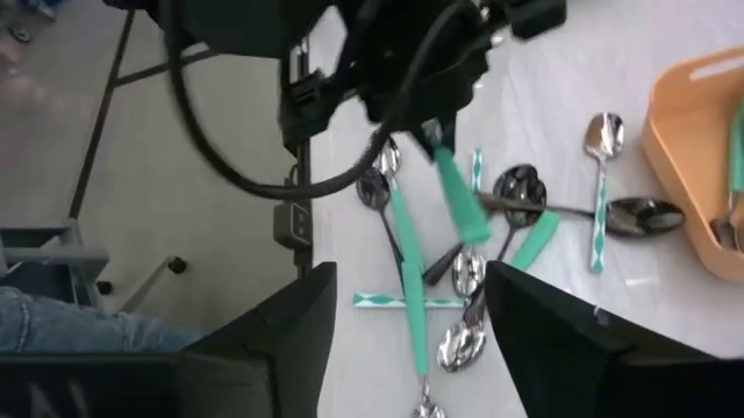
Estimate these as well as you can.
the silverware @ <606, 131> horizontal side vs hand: right
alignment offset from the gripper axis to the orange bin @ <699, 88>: right by 0.316 metres, up by 0.039 metres
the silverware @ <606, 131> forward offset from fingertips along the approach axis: 0.310 metres
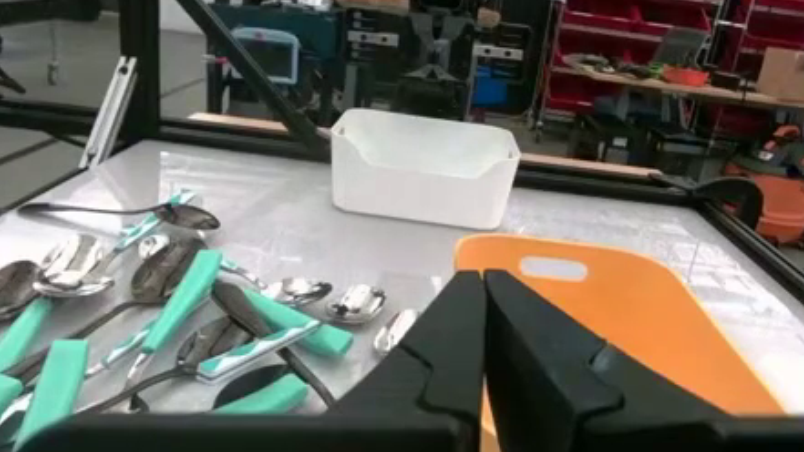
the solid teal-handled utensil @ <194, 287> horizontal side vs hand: left
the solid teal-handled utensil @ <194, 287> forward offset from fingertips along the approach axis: 0.254 metres
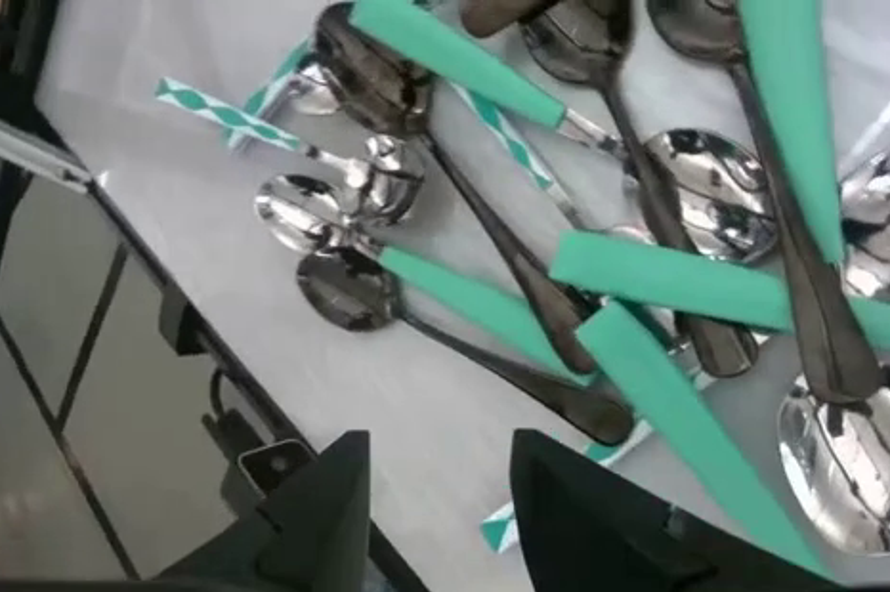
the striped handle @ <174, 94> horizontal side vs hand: left
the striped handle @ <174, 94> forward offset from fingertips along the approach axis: 0.286 metres
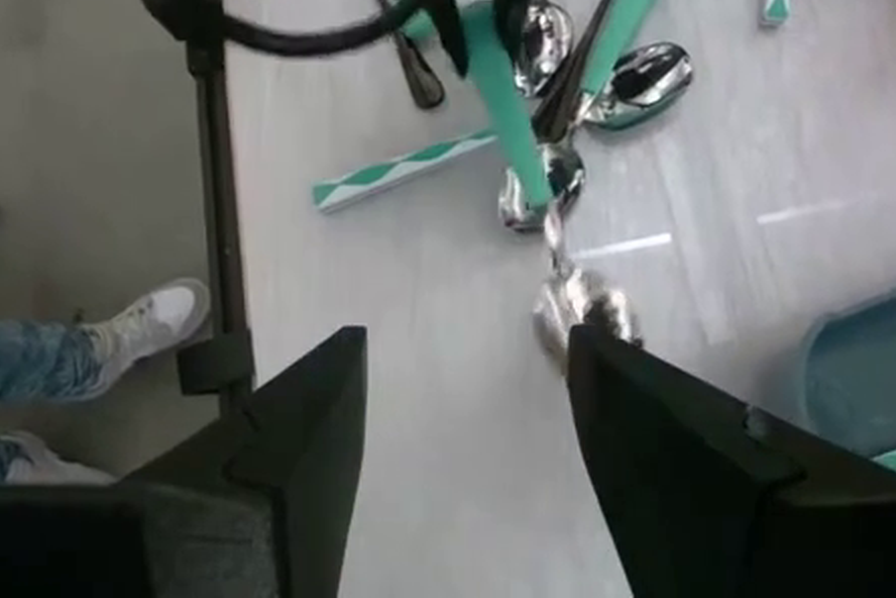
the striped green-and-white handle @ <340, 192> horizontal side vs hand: left
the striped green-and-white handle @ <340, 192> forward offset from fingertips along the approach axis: 0.245 metres
